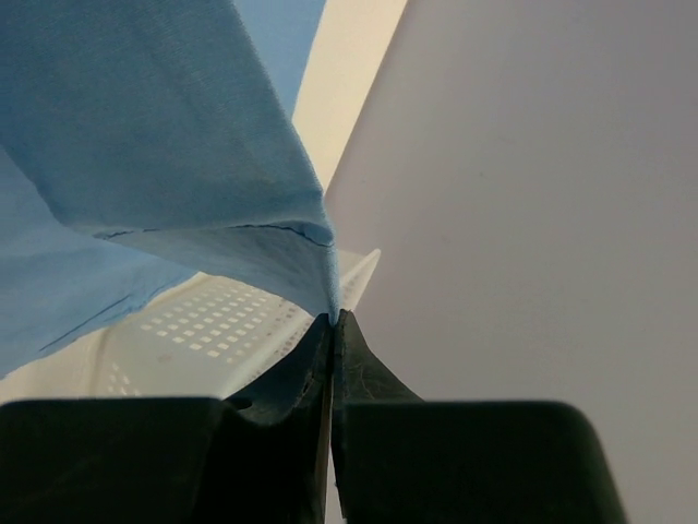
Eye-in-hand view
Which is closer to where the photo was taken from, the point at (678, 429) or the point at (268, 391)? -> The point at (268, 391)
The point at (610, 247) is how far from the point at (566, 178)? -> 3.4 inches
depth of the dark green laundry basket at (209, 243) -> I don't see any dark green laundry basket in this image.
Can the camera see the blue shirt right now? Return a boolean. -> True
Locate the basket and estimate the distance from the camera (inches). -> (218, 328), 11.7 inches
